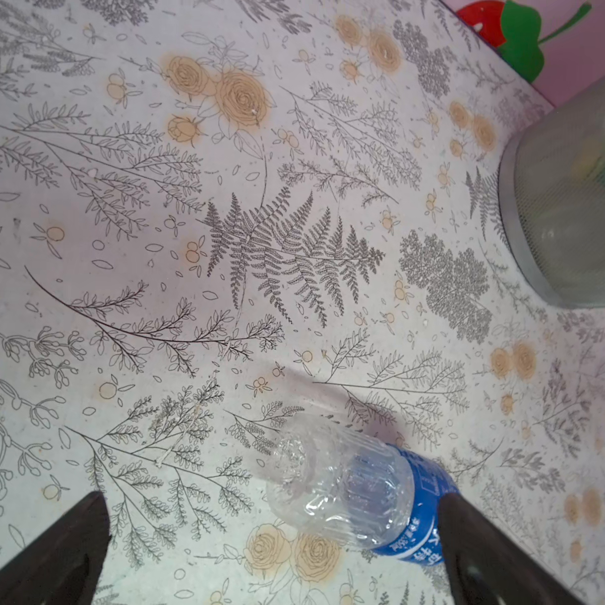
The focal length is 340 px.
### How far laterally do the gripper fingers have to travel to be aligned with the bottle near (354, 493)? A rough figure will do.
Right: 4 centimeters.

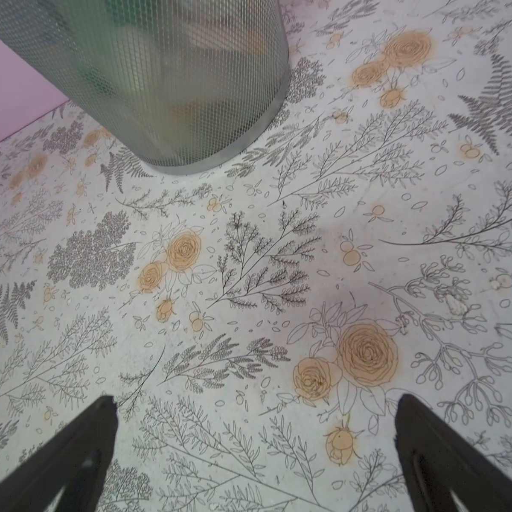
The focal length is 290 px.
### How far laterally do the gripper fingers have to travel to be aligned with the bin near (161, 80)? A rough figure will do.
Left: 7 centimeters.

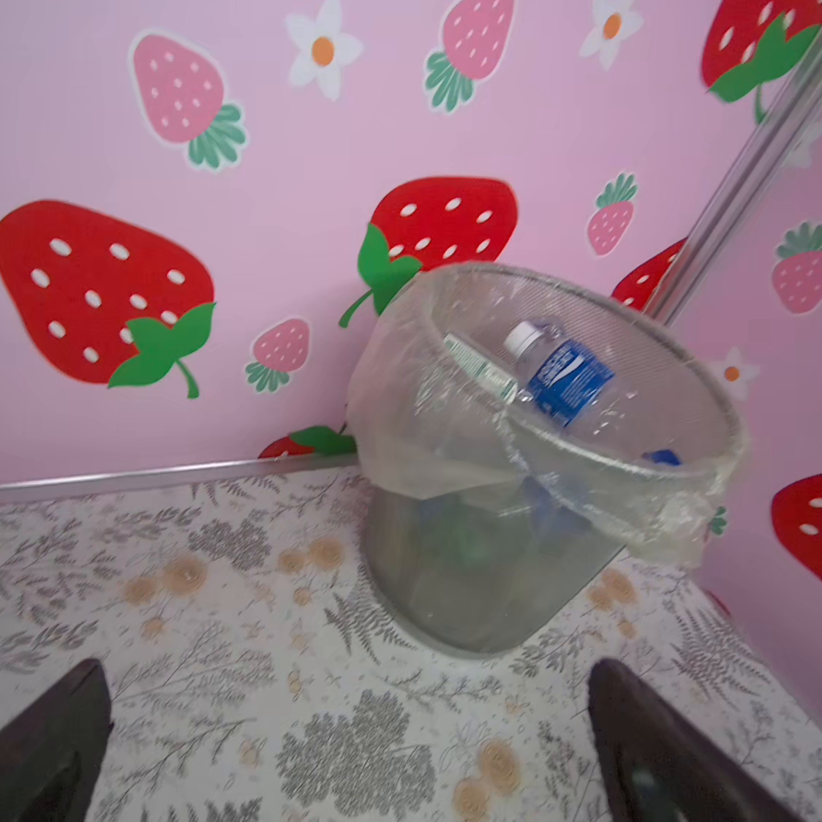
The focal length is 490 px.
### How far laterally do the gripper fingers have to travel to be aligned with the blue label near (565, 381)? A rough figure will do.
Right: 18 centimeters.

